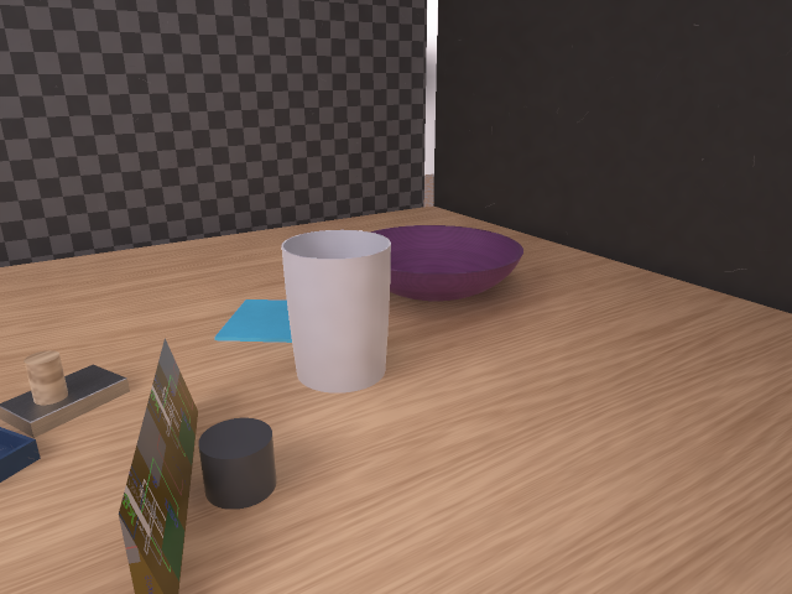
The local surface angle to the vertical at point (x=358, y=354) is 4°.
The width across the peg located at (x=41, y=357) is 0.02 m.
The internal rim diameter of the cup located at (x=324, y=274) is 0.07 m.
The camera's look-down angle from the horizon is 21°.
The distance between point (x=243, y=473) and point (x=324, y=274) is 0.12 m.
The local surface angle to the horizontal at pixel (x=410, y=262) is 32°.
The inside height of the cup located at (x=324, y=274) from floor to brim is 0.09 m.
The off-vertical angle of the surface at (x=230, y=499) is 0°.
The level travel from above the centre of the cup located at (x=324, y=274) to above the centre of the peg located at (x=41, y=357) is 0.18 m.
